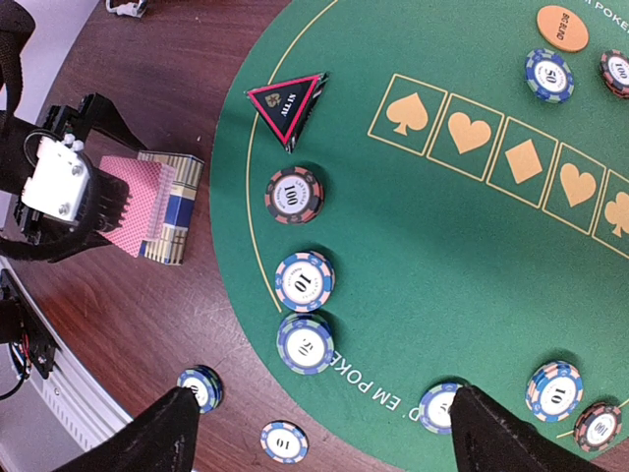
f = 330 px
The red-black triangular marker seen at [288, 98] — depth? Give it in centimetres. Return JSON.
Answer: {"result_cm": 23.9}
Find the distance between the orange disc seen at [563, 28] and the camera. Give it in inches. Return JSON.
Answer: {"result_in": 7.4}
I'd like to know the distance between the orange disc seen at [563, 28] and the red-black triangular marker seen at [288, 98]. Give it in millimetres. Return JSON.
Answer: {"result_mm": 243}
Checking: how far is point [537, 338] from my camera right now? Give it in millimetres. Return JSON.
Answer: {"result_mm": 188}
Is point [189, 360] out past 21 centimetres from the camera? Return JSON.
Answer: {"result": true}
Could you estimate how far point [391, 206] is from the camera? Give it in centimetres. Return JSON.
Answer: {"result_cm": 22.3}
